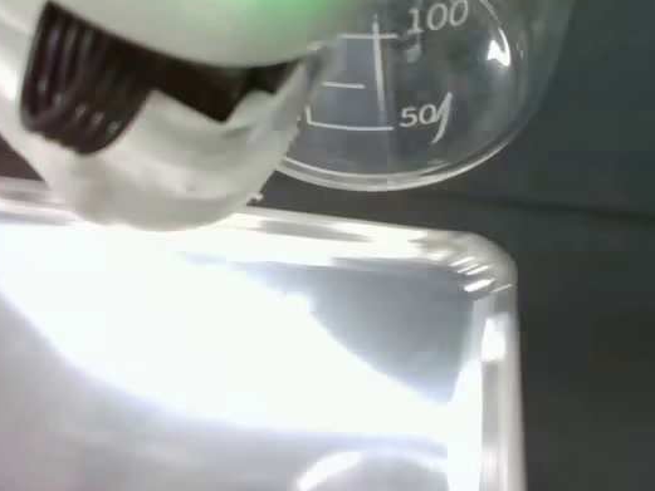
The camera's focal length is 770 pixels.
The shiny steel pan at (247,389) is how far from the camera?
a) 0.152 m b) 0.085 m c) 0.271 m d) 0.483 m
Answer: c
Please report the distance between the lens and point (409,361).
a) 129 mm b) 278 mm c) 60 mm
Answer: b
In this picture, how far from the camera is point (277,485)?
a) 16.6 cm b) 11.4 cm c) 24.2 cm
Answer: c
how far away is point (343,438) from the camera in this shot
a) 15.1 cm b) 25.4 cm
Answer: b
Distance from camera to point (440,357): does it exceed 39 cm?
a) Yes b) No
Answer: b
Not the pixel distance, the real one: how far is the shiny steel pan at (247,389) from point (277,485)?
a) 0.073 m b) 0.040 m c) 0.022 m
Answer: b
